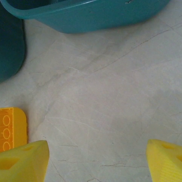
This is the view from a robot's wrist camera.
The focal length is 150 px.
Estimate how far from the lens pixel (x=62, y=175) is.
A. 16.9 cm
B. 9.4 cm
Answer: A
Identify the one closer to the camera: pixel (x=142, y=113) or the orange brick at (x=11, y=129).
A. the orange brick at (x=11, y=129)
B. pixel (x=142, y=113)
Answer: B
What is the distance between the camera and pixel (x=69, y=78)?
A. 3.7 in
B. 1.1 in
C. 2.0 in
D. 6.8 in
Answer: D
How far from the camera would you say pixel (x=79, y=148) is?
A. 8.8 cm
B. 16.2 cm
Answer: B
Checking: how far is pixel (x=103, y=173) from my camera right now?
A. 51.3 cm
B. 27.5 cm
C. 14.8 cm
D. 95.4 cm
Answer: C
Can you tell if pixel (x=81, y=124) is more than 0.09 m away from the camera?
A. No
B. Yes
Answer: B
